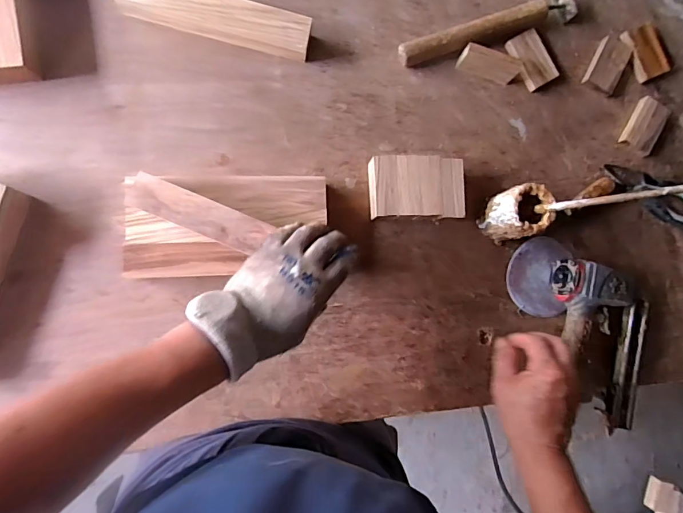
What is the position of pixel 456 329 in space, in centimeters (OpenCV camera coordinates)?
(16.4, 10.4, 61.1)

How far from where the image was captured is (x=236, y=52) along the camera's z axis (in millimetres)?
598

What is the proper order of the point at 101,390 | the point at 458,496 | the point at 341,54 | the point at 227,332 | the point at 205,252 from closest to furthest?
the point at 101,390 → the point at 227,332 → the point at 205,252 → the point at 341,54 → the point at 458,496

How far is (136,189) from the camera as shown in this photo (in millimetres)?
496

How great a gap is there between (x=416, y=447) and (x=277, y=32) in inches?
49.11

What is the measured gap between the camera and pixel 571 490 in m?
0.42

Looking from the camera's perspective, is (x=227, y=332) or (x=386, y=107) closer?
(x=227, y=332)

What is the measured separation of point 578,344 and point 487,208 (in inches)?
8.74

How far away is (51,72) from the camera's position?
56.3 centimetres

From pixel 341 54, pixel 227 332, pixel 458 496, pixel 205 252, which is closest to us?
pixel 227 332

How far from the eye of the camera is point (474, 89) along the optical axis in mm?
637

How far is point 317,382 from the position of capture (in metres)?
0.59

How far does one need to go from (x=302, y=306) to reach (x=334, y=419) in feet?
0.85

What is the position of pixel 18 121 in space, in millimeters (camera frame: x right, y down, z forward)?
(-427, -179, 566)

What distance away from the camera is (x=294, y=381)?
58.3 cm

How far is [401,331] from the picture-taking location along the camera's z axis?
606mm

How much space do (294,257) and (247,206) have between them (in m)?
0.17

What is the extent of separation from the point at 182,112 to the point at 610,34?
2.142ft

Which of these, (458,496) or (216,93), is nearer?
(216,93)

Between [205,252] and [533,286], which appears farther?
[533,286]

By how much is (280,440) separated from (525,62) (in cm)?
60.8

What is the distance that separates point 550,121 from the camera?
651 mm

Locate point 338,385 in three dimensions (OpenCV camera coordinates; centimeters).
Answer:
(-0.4, 17.8, 59.3)
